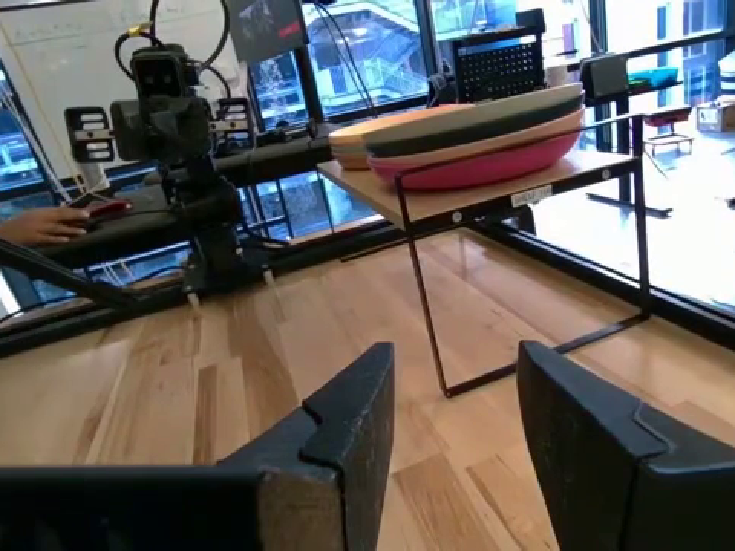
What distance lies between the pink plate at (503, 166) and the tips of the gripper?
roughly 29.0 centimetres
